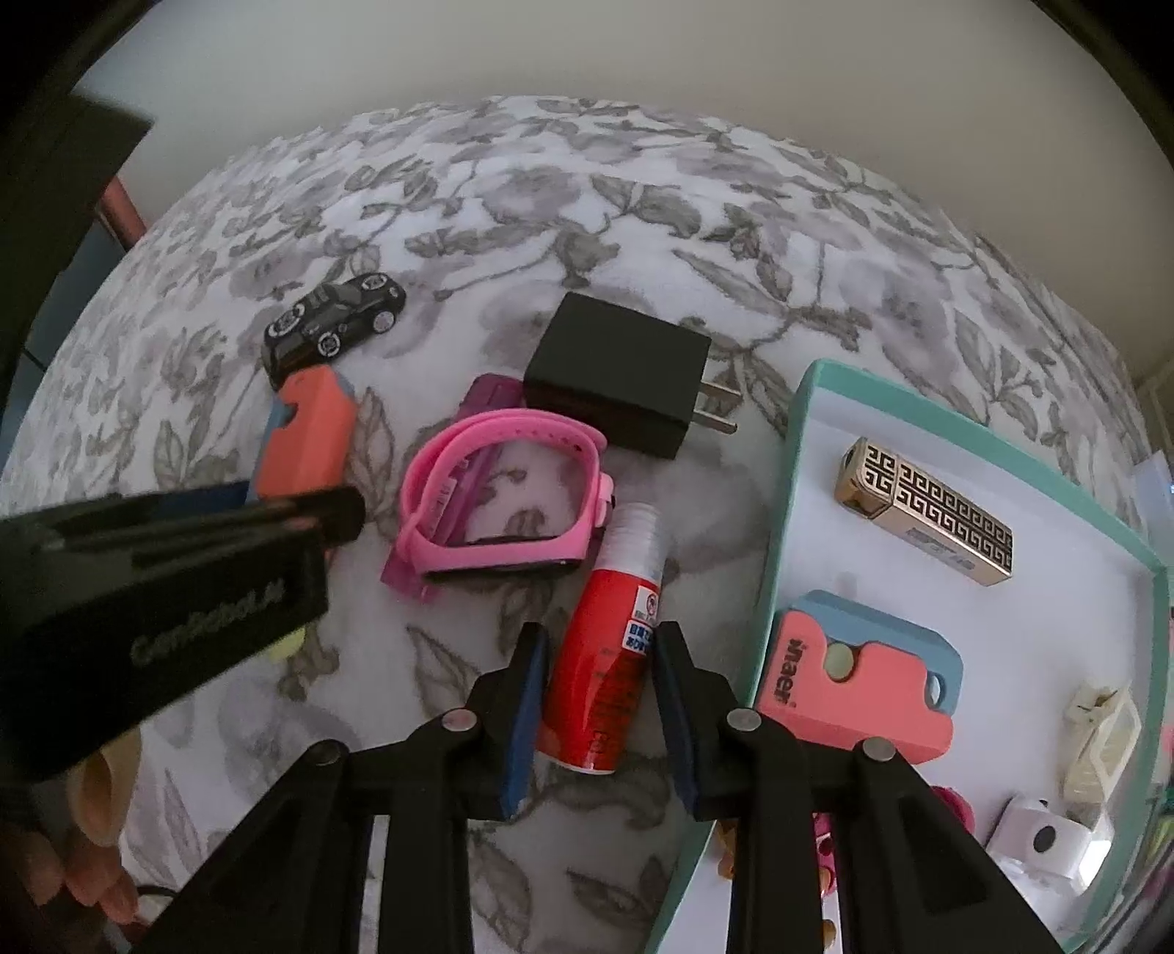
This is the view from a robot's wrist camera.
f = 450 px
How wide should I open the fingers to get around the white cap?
1.8cm.
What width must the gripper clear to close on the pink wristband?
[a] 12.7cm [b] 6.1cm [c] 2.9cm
b
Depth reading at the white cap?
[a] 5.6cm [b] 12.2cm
b
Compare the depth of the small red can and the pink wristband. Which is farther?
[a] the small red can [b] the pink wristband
b
